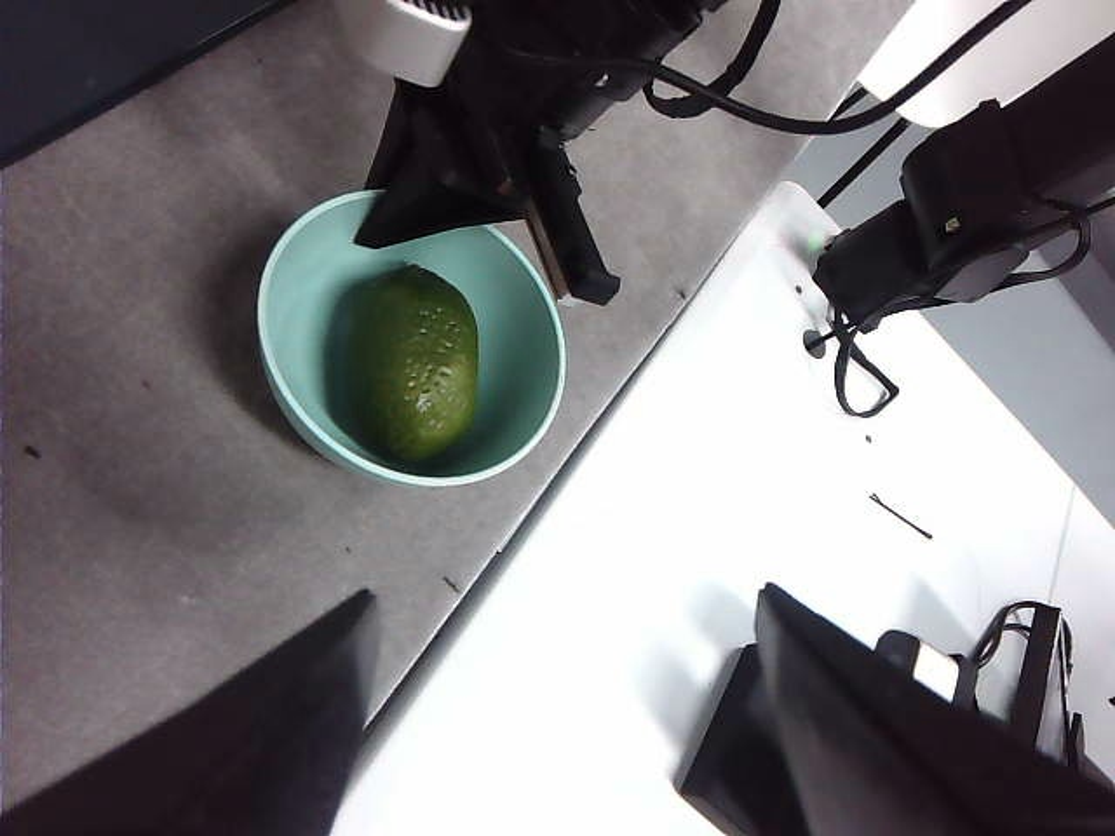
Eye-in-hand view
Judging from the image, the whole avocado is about 7.8 cm long.
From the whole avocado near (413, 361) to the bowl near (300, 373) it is 5.5 cm.
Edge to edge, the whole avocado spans 4.6 cm.
